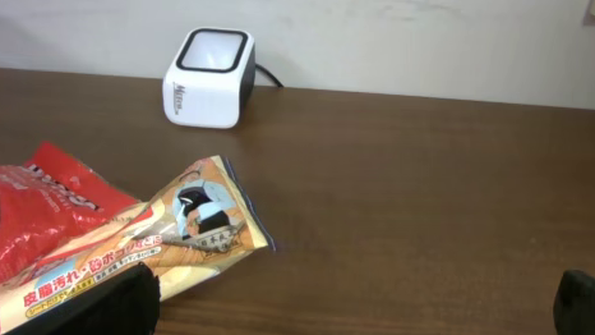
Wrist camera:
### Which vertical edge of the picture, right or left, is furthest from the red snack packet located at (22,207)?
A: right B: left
A: right

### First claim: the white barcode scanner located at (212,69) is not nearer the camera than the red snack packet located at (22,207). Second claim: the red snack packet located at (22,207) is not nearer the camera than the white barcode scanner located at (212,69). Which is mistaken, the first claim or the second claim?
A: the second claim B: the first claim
A: the second claim

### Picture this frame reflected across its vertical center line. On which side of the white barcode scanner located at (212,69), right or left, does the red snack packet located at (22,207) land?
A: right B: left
A: right

